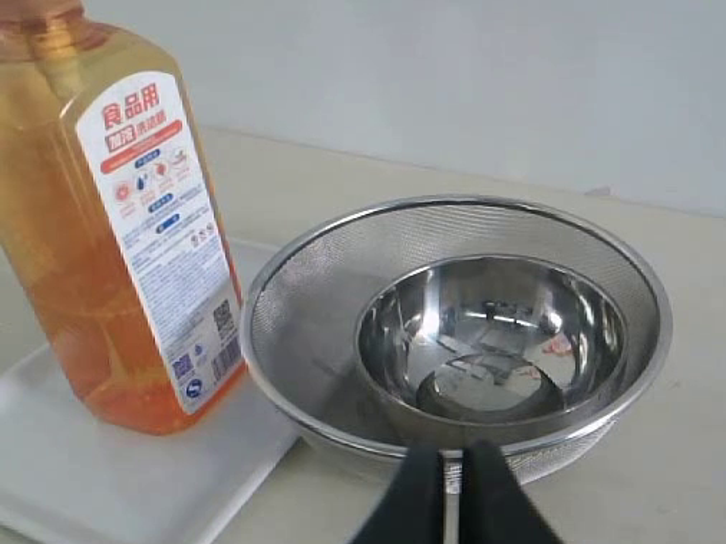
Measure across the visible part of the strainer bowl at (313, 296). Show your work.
True size ≈ 20.3 cm
Edges: (247, 297), (652, 380)
Apparent size = sqrt((652 - 247)^2 + (380 - 297)^2) = 413 px
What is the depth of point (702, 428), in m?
0.408
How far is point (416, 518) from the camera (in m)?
0.085
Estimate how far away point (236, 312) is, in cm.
40.8
